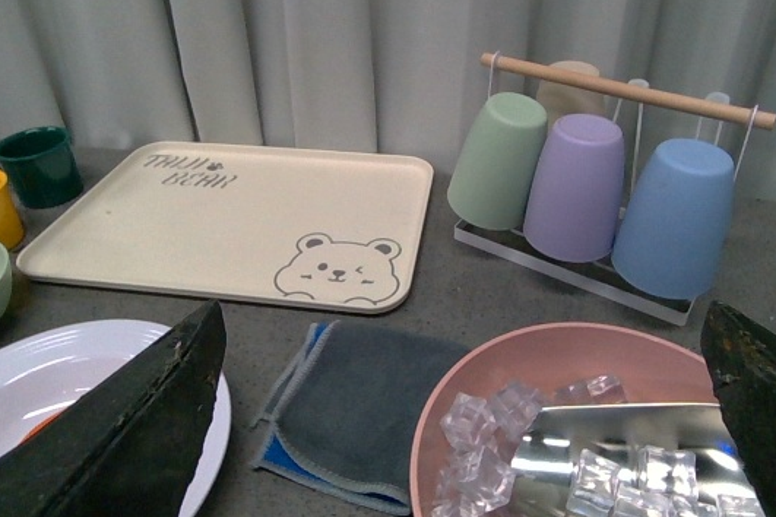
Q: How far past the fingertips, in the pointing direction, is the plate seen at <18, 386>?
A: 0.20 m.
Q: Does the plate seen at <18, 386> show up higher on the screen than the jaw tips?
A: No.
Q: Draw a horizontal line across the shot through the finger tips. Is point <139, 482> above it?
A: No.
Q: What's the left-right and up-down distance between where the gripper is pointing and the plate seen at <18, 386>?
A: 0.28 m to the left / 0.25 m down.
